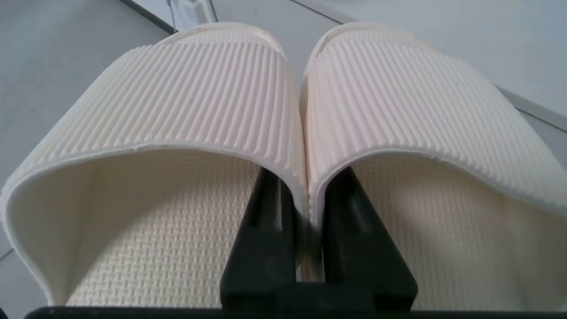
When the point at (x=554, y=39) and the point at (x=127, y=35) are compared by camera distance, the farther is the point at (x=127, y=35).
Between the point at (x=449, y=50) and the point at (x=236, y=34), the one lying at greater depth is the point at (x=449, y=50).
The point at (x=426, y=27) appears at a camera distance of 24.1 cm.
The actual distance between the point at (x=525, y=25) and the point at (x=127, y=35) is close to 162.6 cm.
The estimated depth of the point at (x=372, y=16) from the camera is 25.8 cm.
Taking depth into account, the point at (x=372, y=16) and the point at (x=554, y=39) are 14.2 cm apart.
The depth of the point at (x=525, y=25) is 23.5 cm.
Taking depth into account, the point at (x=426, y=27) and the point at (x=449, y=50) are 2.9 cm apart.
